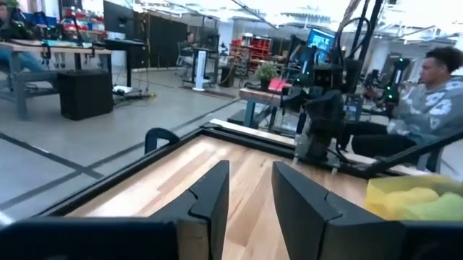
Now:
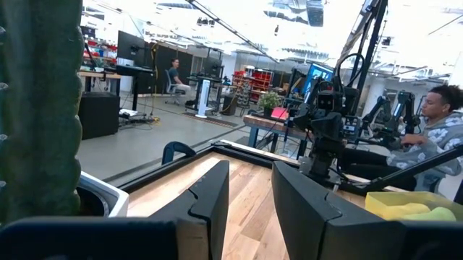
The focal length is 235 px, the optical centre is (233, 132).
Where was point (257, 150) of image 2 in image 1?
[252, 130]
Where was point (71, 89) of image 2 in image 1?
moved
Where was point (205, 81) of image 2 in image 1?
[200, 52]
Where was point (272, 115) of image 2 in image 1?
[269, 88]
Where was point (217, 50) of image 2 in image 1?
[212, 18]
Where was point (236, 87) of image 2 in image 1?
[233, 57]
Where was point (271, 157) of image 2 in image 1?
[266, 139]
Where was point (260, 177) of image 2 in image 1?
[251, 163]
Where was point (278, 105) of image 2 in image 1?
[275, 76]
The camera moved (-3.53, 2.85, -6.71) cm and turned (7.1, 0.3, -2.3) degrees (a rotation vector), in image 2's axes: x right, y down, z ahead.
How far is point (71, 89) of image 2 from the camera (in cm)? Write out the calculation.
Same point in image 1: it moved, so can't triangulate
Estimated depth ≈ 17.1 cm
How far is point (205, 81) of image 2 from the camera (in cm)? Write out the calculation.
Same point in image 1: (200, 52)
Lens distortion: small
With the camera's turn undone = (200, 52) rotated by (-7.1, -0.3, 2.3) degrees = (202, 82)
Parallax in x = 202 − 205 = -3 px, too small to triangulate
Estimated depth ≈ 450.8 cm
